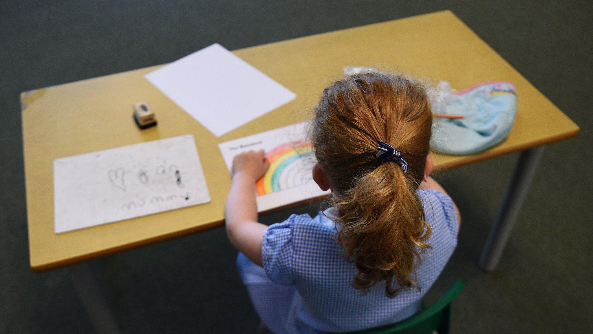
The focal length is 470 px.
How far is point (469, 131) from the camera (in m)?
1.161
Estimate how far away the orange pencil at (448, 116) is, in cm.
117.1
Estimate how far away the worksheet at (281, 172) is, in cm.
109.7
